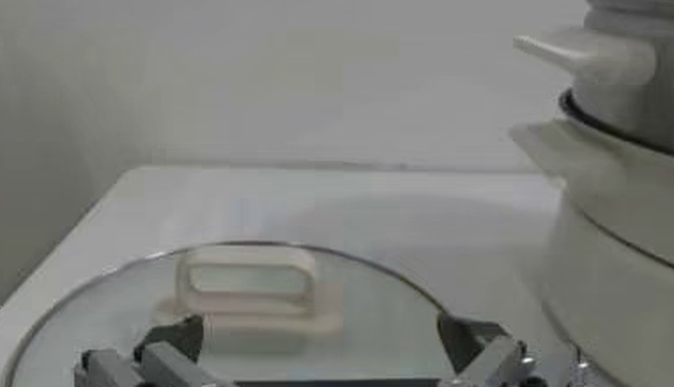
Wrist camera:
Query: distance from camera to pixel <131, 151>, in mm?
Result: Approximately 694 mm.
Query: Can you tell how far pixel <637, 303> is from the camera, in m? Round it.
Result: Approximately 0.32 m.
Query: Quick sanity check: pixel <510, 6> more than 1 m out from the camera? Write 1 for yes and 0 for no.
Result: 0
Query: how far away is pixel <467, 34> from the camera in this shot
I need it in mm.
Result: Approximately 655 mm.
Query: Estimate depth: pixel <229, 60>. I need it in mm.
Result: Approximately 658 mm.
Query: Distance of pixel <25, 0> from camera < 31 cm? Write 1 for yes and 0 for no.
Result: 0
